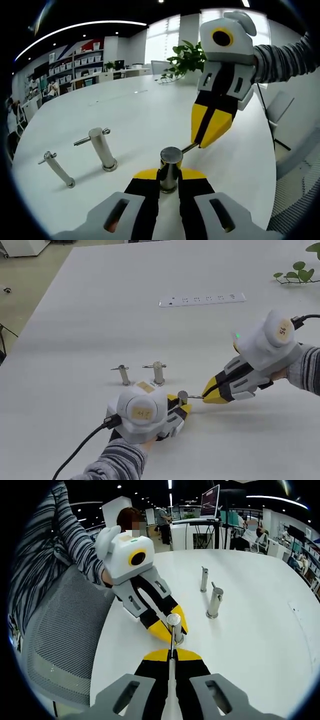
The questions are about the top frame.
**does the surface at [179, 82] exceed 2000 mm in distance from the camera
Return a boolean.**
false

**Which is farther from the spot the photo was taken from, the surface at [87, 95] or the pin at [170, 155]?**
the surface at [87, 95]

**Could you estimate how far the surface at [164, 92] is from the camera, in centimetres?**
approx. 49.5 cm

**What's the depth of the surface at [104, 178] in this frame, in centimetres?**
approx. 11.8 cm

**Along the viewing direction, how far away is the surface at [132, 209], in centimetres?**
approx. 4.4 cm

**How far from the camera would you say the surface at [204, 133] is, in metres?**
approx. 0.119 m

